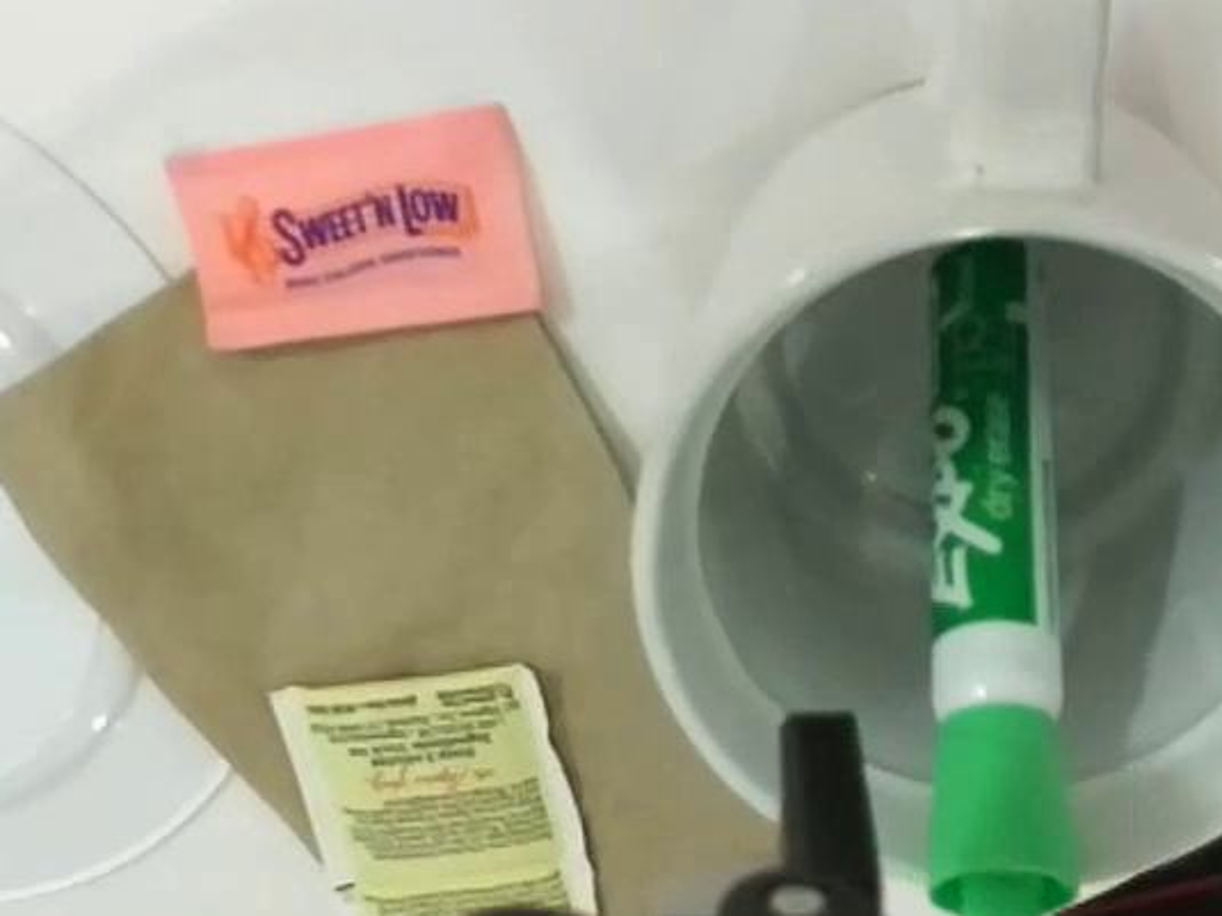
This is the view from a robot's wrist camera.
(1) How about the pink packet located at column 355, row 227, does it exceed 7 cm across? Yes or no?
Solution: No
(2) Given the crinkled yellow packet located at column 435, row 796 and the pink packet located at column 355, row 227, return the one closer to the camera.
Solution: Pretty sure it's the pink packet.
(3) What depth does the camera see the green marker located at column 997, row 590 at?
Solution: About 21.9 cm.
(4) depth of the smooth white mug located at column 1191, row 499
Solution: Maybe 26.1 cm.
